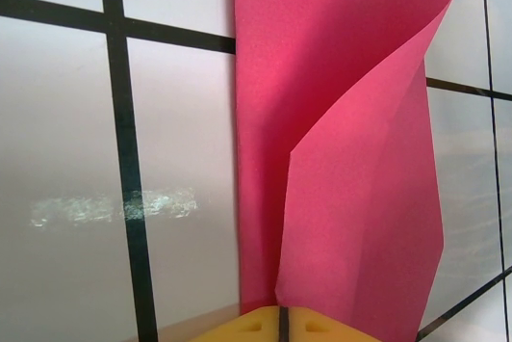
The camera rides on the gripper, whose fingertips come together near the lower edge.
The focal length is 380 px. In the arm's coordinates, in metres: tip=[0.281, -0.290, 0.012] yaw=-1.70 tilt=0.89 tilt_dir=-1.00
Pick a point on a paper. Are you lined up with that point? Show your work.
Paper: at (357, 196)
Going straight down, the gripper lands at: (269, 322)
Error right in the image ≈ 0.033 m
Error up in the image ≈ 0.034 m
Image right, in the arm's axes = (cos(yaw), sin(yaw)) = (cos(-1.70), sin(-1.70)) = (-0.129, -0.992)
Image up, in the arm's axes = (-sin(yaw), cos(yaw)) = (0.992, -0.129)
Move = error right × image right + error up × image up = 0.033 × (-0.129, -0.992) + 0.034 × (0.992, -0.129) = (0.029, -0.037) m
Goal = tip + move = (0.281, -0.290) + (0.029, -0.037) = (0.310, -0.327) m
Length of the move = √(0.029² + (-0.037)²) = 0.047 m
Lined up (within 0.02 m)? 0.047 ≥ 0.02, so no
